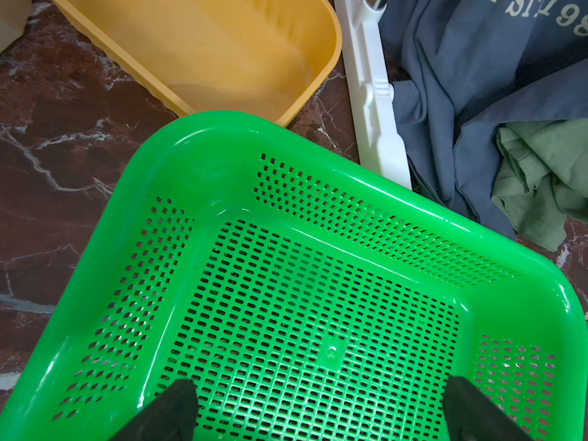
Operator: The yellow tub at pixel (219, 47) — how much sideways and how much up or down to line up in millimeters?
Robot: left 101 mm; up 118 mm
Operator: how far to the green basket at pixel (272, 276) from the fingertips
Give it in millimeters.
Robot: 175 mm
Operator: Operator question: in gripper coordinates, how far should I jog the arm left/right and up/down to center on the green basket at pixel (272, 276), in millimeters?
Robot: left 44 mm; down 64 mm
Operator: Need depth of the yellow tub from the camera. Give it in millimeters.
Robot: 285 mm
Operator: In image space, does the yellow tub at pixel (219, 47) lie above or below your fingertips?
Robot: above
